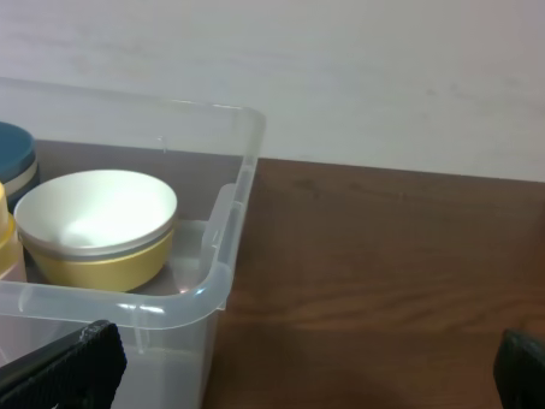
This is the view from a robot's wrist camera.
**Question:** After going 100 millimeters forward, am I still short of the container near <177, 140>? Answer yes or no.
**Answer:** Yes

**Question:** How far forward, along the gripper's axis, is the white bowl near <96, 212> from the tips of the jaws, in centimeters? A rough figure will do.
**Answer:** Roughly 25 centimeters.

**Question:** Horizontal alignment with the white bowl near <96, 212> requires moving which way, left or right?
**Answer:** Left.

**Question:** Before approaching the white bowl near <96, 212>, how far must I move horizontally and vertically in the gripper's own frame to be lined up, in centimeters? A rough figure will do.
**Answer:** Move the gripper 19 centimeters left and 7 centimeters down.

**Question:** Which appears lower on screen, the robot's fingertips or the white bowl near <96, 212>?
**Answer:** The robot's fingertips are lower in the photo.

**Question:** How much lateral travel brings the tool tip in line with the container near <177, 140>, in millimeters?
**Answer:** Maybe 124 millimeters left.

